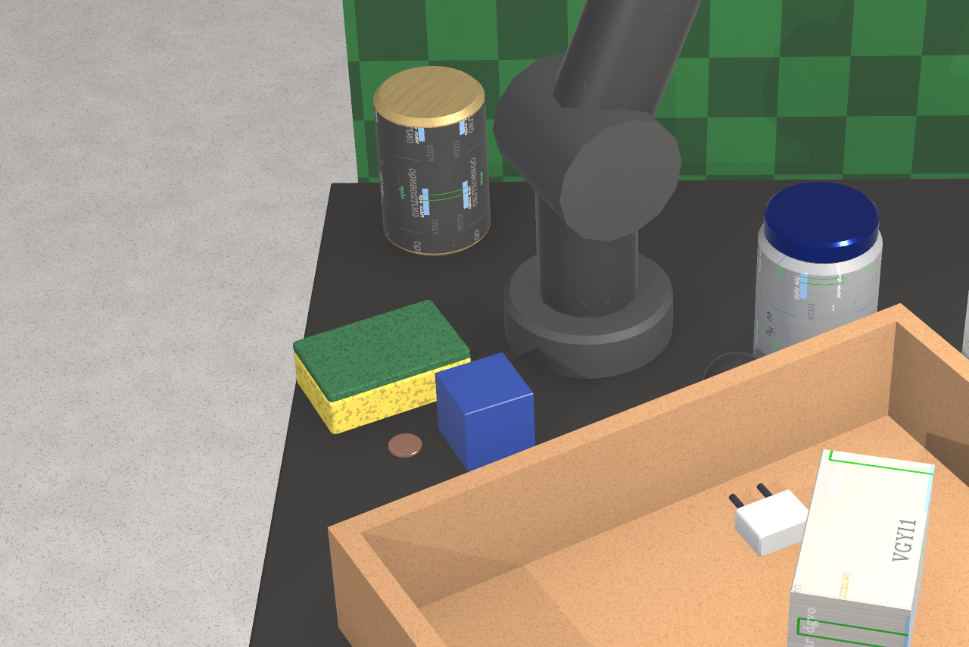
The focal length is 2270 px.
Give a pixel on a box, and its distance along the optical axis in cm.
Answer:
(861, 553), 117.3 cm

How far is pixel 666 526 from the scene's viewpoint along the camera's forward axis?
1.311 meters

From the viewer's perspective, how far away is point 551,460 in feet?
4.115

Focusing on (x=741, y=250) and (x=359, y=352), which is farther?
(x=741, y=250)

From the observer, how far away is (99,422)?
9.212 ft

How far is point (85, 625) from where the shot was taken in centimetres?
252.5

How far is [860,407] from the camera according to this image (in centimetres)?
136.5

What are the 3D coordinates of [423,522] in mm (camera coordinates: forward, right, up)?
(1230, -33, -108)

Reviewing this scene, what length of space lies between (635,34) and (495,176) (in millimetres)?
556

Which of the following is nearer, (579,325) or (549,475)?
(549,475)

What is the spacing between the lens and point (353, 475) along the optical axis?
1.361m

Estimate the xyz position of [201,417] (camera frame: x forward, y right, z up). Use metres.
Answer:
(2.808, -0.351, -0.116)

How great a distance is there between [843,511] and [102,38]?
255.6 centimetres

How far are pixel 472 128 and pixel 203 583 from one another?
3.948 ft

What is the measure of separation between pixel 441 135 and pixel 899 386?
1.118ft

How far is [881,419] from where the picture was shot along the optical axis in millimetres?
1379

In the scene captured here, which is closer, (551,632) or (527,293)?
(551,632)

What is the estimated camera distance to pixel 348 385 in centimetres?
137.9

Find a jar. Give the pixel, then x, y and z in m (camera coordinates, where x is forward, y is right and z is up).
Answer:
[814,264], at (1.333, 0.194, 0.035)
